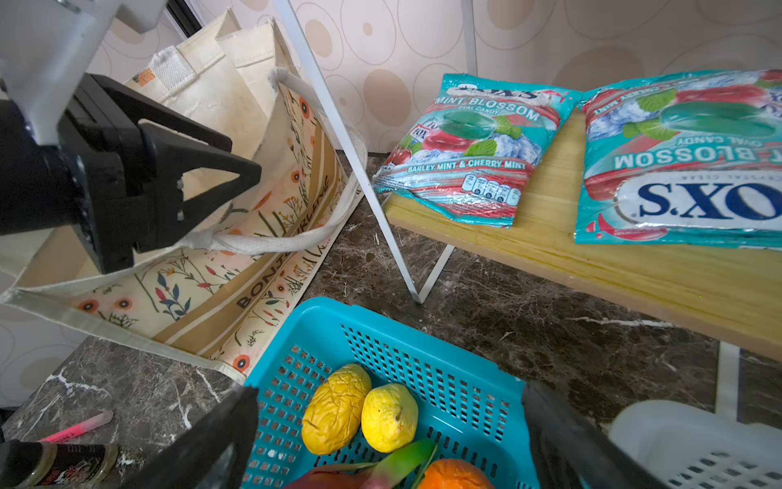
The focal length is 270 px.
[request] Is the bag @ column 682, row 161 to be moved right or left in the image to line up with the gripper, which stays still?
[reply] left
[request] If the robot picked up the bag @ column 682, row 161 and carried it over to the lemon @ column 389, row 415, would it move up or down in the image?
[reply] down
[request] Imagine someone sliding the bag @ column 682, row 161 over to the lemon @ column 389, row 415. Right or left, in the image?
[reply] left
